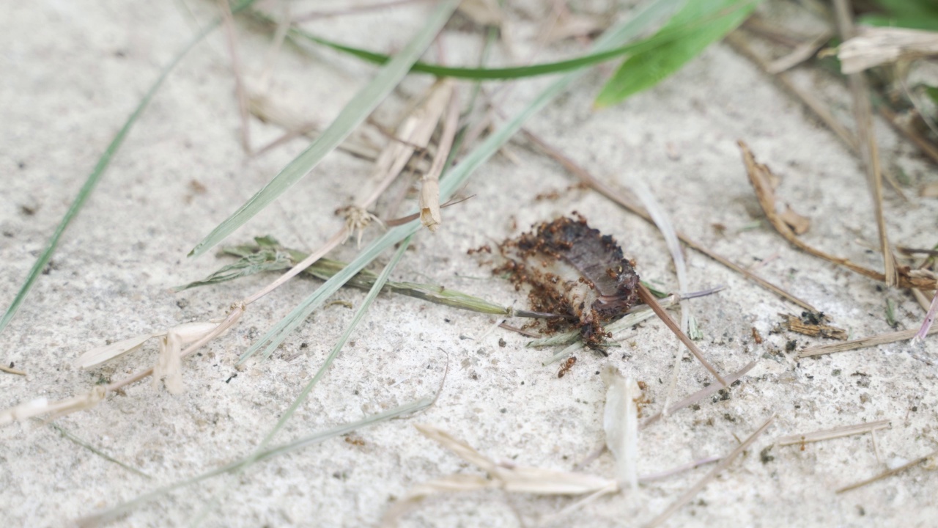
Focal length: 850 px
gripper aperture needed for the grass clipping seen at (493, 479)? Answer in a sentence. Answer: The breadth of the grass clipping seen at (493, 479) is about 0.4 centimetres.
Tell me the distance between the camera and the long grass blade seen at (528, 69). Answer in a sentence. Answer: The depth of the long grass blade seen at (528, 69) is 14.5 centimetres.
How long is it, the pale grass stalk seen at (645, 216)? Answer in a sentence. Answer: The physical length of the pale grass stalk seen at (645, 216) comes to roughly 5.8 centimetres.
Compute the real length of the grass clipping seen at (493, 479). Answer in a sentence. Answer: At full length, the grass clipping seen at (493, 479) measures close to 2.8 centimetres.
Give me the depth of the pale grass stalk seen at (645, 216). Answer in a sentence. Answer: The pale grass stalk seen at (645, 216) sits 14.2 centimetres from the camera.
